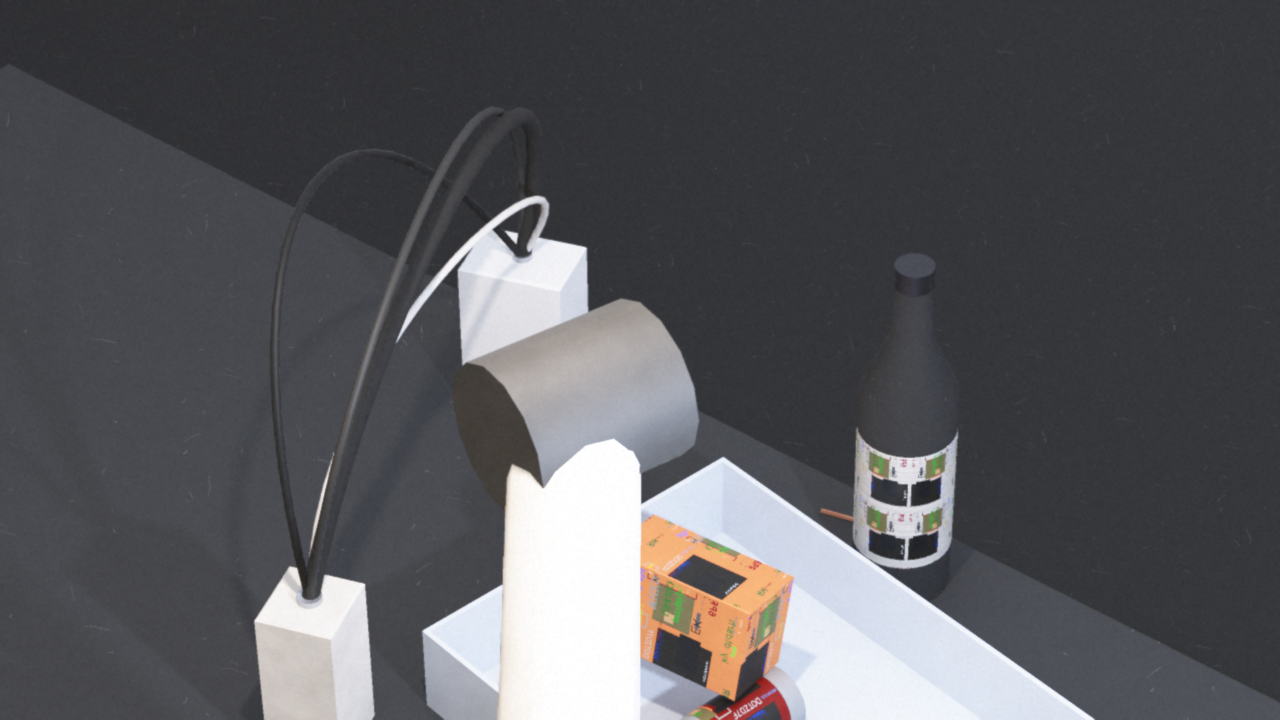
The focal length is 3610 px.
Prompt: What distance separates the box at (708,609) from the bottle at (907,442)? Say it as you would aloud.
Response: Twenty-one centimetres.

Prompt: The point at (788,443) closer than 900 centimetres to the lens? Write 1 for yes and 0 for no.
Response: 1

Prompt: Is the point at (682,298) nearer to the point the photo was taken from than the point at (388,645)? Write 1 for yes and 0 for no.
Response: 0

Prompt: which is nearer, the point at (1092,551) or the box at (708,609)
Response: The box at (708,609).

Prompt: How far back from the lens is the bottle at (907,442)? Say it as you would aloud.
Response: Two hundred sixty-nine centimetres.

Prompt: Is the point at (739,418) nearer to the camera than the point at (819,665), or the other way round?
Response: The point at (819,665).

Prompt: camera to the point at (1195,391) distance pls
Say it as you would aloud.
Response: Four hundred sixteen centimetres.

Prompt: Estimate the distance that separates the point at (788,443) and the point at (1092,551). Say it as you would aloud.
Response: Thirty-eight centimetres.

